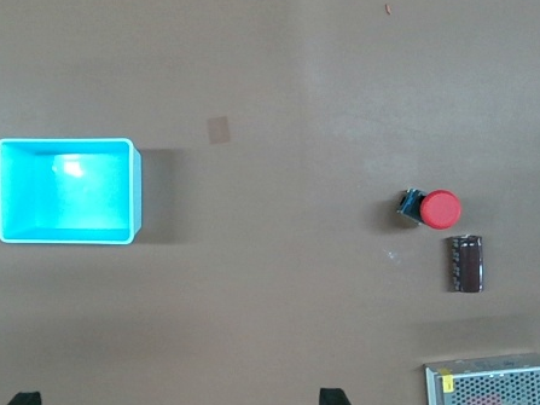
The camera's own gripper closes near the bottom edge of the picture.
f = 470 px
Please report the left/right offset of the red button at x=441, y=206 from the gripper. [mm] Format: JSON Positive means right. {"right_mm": 231}
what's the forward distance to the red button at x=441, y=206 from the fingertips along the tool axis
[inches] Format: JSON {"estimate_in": 11.5}
